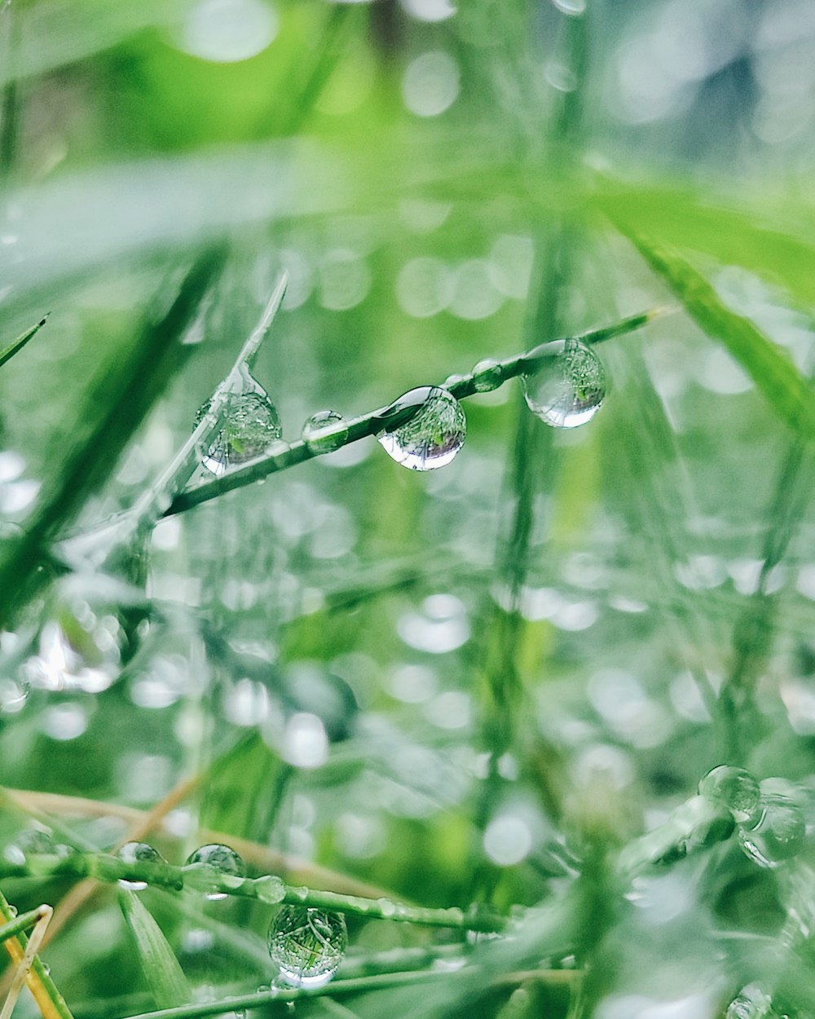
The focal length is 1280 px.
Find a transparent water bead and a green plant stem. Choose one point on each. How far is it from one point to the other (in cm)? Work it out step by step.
Transparent water bead: pixel (241, 428), depth ≈ 4.3 cm
Green plant stem: pixel (392, 422), depth ≈ 4.2 cm
Difference across the image ≈ 0.5 cm
Depth difference = 4.3 - 4.2 = 0.1 cm
Total distance = √(difference across the image² + depth difference²) = √(0.5² + 0.1²) = 0.5 cm
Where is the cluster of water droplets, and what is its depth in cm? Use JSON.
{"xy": [759, 813], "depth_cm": 4.4}
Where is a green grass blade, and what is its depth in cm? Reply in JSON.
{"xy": [155, 954], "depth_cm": 4.2}
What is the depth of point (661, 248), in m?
0.052
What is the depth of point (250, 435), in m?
0.043
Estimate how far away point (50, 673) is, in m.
0.042
